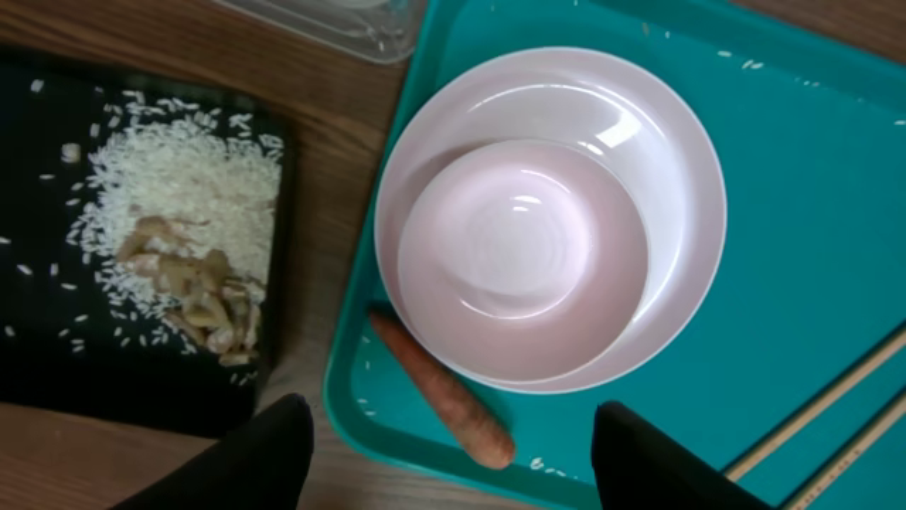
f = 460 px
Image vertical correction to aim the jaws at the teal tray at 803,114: up
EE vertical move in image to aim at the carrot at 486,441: down
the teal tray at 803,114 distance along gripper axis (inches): 7.5
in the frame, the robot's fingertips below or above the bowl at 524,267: below
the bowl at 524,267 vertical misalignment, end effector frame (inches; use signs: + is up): -2.0
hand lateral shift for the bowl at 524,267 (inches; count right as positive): 1.6
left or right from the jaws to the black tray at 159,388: left
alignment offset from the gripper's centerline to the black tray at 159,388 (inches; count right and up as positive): (-7.2, -5.0)
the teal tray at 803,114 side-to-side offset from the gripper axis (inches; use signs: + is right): 7.6
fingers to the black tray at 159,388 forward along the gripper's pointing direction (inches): 5.8
